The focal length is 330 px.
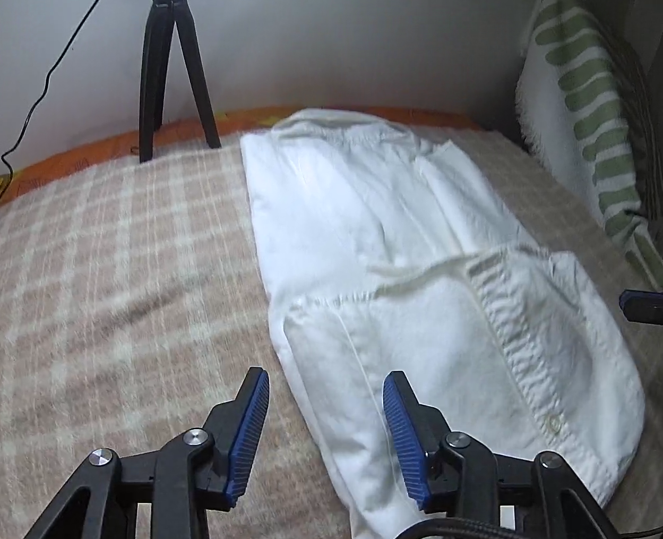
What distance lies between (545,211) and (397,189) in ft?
0.710

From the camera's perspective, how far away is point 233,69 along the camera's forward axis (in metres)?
0.328

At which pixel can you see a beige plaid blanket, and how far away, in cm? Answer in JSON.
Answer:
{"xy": [68, 305], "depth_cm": 15.8}

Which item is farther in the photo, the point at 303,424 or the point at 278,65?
the point at 278,65

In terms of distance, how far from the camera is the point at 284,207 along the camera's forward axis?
0.232 m

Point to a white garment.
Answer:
(403, 263)

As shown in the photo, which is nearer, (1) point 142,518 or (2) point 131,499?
(2) point 131,499

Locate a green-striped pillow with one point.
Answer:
(588, 103)

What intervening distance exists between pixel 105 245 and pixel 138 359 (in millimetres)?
100

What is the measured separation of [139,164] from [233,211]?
0.414ft

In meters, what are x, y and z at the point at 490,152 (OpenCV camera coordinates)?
(0.231, -0.172, 0.414)

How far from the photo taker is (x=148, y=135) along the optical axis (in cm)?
25.1

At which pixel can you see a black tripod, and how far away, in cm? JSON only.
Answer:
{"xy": [155, 46], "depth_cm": 20.3}

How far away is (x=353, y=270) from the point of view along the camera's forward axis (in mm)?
192

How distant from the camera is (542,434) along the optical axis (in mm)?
128

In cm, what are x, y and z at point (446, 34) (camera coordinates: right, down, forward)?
(17.8, -36.3, 38.2)

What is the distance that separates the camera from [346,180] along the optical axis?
0.838 ft

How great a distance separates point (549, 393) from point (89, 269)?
296mm

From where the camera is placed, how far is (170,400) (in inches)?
5.42

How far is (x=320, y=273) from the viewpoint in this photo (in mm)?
193

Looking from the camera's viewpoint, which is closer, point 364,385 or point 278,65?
point 364,385
